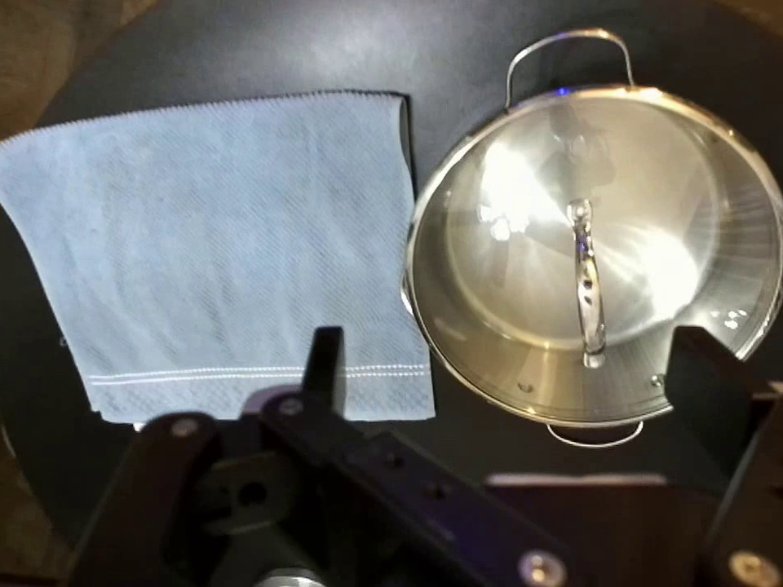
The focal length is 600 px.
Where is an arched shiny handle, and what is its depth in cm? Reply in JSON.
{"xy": [586, 281], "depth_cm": 35.9}
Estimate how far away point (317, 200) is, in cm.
54.3
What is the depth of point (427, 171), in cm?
51.5
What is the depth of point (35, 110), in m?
1.463
